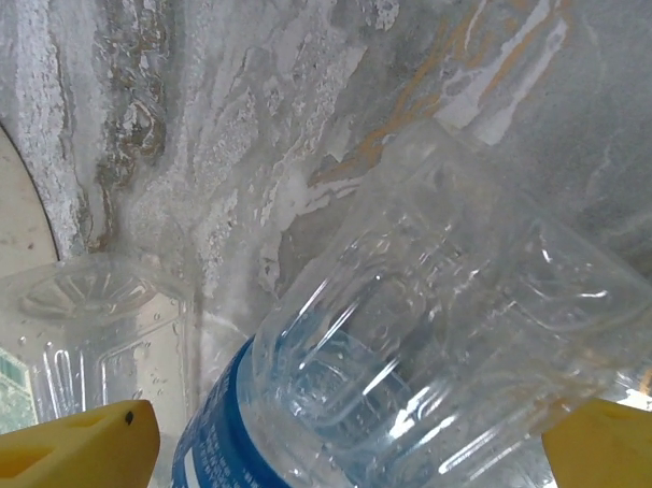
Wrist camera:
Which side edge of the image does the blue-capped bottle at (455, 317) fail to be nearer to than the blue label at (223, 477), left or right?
Left.
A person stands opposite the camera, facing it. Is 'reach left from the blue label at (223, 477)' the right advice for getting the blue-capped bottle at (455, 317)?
Yes.
